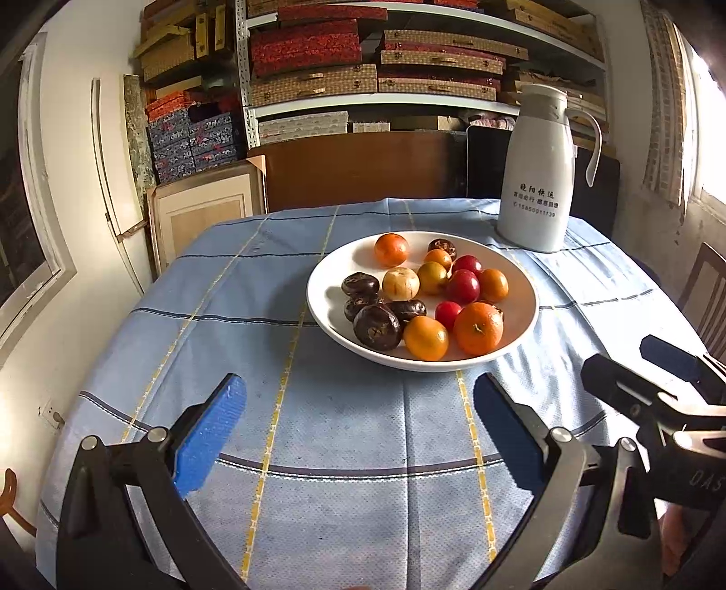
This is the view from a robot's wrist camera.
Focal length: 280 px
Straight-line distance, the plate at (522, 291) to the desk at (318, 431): 26.0cm.
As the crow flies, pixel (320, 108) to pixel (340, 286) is 105.7cm.
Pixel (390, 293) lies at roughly 29.5cm from the camera.
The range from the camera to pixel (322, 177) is 110.4cm.
